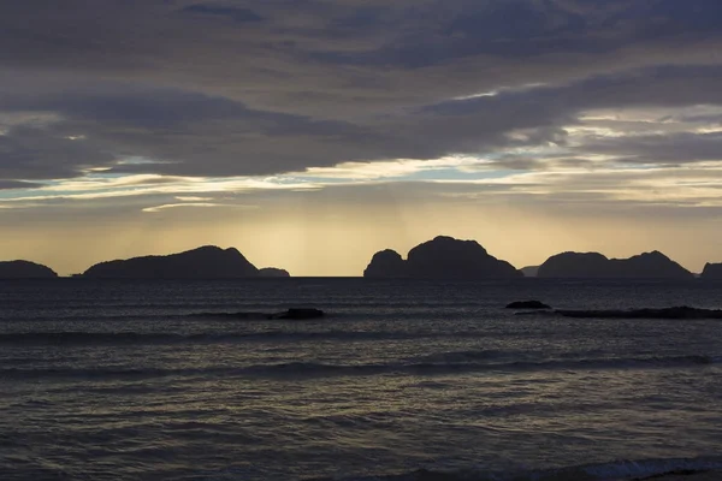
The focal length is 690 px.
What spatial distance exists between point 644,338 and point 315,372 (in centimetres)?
3202

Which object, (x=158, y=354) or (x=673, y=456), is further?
(x=158, y=354)

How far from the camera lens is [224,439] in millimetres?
22250

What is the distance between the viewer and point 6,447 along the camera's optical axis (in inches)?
829

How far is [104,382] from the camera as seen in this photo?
109 ft

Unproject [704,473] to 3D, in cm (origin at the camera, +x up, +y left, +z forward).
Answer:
(-621, -916, 1845)

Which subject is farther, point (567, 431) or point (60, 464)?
point (567, 431)

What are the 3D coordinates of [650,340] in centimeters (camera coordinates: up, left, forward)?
(-781, -2250, 5378)

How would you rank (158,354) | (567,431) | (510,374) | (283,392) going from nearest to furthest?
1. (567,431)
2. (283,392)
3. (510,374)
4. (158,354)

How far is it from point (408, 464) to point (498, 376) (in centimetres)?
1650

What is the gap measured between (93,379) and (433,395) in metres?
17.1

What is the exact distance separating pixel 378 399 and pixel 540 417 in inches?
270

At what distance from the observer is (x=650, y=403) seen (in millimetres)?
27922

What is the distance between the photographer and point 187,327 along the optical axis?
66.8 metres

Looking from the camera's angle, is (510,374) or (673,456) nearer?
(673,456)

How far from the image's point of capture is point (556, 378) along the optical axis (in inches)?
1363

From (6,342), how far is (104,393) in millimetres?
27847

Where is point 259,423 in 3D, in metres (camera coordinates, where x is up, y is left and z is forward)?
(-6.47, 3.59, 24.41)

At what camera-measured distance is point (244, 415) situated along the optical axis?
25812 mm

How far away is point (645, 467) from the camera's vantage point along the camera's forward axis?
19203 millimetres

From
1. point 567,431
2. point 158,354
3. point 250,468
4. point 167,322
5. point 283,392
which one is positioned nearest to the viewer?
point 250,468

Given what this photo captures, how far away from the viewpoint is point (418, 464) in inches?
770

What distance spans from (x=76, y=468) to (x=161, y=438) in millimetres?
3432
